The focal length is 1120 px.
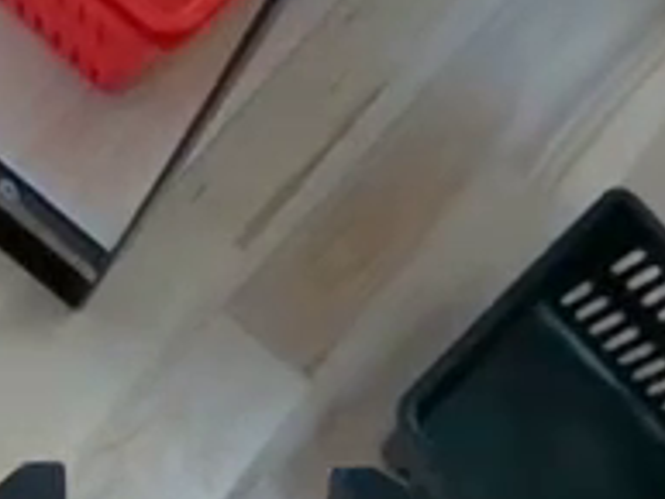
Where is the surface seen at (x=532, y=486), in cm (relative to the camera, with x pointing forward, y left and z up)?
(38.7, -6.5, -8.0)

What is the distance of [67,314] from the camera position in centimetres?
34.8

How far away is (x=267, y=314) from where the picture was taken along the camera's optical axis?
1.229ft

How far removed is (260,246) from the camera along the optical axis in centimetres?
38.3

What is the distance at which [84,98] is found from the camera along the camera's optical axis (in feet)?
1.067

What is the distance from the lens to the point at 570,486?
0.392 meters

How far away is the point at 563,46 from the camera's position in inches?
18.27

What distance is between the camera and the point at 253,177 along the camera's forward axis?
0.391 metres

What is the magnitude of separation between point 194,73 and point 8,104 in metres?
0.059

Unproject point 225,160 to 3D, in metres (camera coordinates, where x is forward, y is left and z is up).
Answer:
(0.390, 0.038, 0.031)

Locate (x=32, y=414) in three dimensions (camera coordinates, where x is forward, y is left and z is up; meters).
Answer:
(0.332, 0.092, -0.051)

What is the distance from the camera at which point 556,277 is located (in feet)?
1.284

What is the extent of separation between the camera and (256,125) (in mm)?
400

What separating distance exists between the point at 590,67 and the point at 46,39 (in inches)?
9.01

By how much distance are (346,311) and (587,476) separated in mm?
99

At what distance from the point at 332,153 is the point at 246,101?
36 mm
